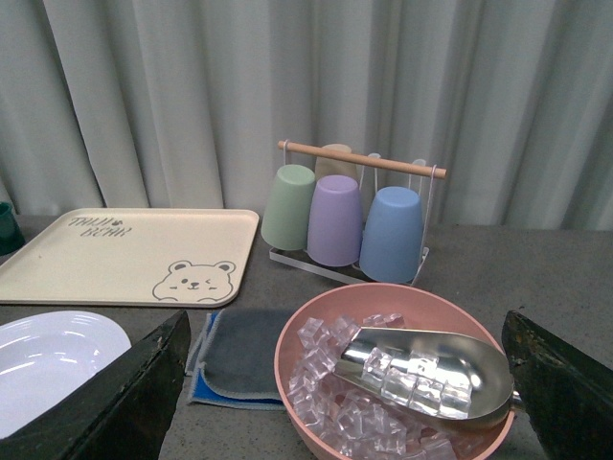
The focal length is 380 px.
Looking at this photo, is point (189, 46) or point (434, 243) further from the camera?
point (434, 243)

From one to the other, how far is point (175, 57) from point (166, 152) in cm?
16.3

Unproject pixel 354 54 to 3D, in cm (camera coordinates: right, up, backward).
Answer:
(7.5, 28.3, -59.5)

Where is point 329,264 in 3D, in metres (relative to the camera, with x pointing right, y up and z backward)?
(0.031, -0.041, -0.523)

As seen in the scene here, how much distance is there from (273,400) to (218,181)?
0.447 meters

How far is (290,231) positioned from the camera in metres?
0.542

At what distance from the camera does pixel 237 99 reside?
0.633m

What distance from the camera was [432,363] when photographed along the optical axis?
32.9 cm

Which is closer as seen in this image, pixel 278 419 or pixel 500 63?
pixel 278 419

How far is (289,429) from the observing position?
373mm

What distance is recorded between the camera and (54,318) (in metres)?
0.464

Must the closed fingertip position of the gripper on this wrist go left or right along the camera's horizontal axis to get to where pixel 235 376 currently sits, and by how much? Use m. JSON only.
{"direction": "left", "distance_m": 0.086}

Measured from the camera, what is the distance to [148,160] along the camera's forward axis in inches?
27.84

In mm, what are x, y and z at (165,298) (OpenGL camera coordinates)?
(-202, -91, -542)

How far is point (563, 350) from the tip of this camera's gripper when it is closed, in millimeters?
51

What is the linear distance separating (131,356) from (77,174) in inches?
29.73

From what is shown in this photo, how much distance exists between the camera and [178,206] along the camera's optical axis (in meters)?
0.745

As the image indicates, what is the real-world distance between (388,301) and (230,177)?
42.5 centimetres

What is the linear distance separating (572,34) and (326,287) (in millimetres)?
541

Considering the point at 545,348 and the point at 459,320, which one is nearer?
the point at 545,348

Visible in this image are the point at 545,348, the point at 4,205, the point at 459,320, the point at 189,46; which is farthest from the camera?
the point at 4,205

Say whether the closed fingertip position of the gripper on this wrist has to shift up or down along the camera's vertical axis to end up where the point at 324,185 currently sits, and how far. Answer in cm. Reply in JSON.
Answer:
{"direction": "up", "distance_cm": 8.6}

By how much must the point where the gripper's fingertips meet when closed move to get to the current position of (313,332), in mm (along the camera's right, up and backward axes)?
(-1, -74, -277)

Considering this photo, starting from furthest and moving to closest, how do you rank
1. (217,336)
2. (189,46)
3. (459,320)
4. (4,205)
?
(4,205) > (189,46) > (217,336) > (459,320)

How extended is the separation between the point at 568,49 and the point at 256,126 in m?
0.511

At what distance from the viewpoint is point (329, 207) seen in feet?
1.597

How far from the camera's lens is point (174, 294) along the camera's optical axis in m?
0.548
